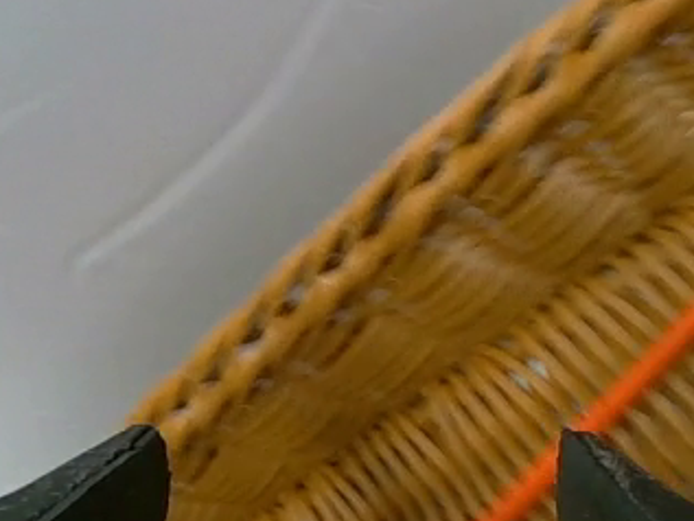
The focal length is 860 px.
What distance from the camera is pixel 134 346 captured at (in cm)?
25.5

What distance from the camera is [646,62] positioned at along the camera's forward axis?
0.555 feet

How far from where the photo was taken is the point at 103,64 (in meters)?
0.18

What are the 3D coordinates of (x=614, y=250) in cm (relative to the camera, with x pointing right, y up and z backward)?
(6.3, 0.2, -20.2)

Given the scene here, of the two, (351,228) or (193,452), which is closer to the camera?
(351,228)

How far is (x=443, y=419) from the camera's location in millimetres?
222

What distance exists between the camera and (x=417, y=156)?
0.18 meters

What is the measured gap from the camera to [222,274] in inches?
9.58

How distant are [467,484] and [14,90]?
0.452 feet

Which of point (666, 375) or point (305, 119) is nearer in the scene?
point (666, 375)

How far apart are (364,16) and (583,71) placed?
5.5 cm

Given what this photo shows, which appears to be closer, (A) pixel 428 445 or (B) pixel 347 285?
(B) pixel 347 285

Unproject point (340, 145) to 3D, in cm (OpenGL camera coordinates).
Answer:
(-0.1, 2.9, -22.3)

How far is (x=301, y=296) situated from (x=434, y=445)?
0.06 m

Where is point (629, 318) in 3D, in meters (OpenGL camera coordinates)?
(0.066, -0.013, -0.197)

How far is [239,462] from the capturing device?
9.01 inches

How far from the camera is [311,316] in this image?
19.7 centimetres

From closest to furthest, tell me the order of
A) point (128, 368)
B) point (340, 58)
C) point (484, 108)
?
1. point (484, 108)
2. point (340, 58)
3. point (128, 368)

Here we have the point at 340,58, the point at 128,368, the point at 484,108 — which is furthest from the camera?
the point at 128,368

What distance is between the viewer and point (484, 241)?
0.632 ft

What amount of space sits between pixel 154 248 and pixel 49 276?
27mm

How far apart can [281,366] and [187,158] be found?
54 mm

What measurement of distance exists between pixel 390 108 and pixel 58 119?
0.08 m
